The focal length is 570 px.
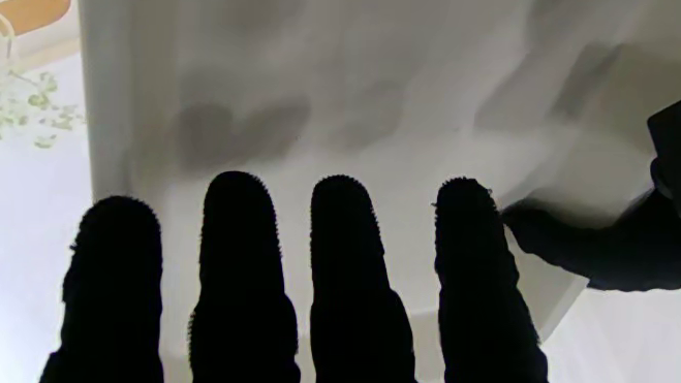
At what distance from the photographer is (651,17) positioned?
21.4 cm

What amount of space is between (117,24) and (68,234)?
0.772 ft

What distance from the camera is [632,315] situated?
436 millimetres

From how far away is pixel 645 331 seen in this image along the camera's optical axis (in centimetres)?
44.1

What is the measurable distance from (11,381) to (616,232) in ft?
1.01

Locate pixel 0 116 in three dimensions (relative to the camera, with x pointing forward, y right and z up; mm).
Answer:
(321, -182, 42)

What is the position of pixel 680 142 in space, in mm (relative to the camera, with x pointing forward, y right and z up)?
(187, 120, 17)

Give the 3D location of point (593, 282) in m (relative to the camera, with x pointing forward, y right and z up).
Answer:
(0.275, 0.126, -0.045)

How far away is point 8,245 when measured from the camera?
0.32 metres

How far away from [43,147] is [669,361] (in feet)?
1.57

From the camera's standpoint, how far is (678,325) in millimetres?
461

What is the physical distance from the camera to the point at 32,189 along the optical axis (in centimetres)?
32.2

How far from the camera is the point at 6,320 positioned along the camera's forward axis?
0.31 meters

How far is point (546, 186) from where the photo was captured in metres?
0.28

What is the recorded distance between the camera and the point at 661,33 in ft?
0.71
